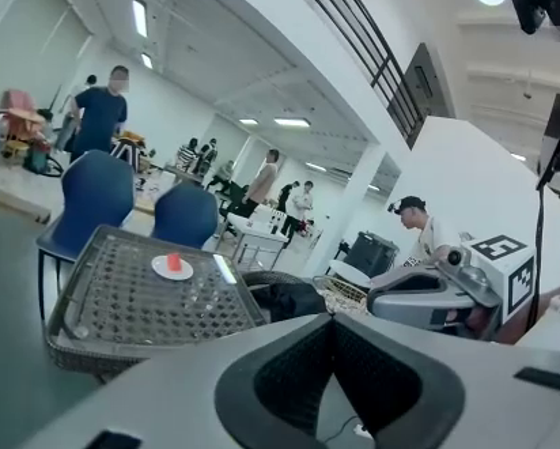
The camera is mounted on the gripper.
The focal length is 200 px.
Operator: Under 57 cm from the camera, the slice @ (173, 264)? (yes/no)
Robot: no
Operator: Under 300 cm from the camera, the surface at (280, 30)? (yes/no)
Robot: yes
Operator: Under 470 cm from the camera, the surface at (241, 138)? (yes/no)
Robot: no
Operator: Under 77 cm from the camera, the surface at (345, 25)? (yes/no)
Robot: no
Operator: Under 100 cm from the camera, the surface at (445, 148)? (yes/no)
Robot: no
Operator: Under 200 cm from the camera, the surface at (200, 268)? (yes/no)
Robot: yes
